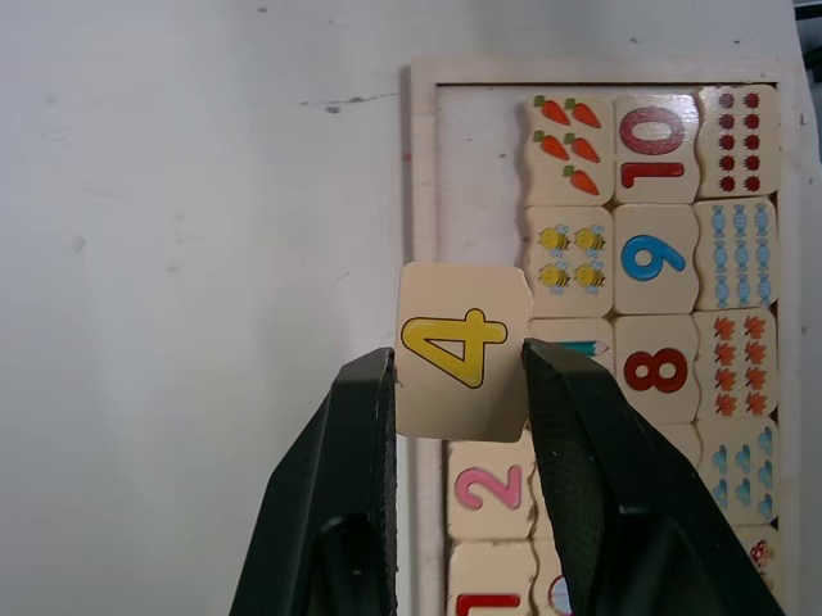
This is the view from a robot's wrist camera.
(1) Would the small wooden tile be too wide for fingers opened to 5 cm?
Solution: No.
(2) what move in the camera's directions, left/right, up/down and forward/back, gets the pale-wood puzzle board at (469, 182) to where the small wooden tile at (569, 146) is?
Solution: 3 cm right / 1 cm up / 0 cm back.
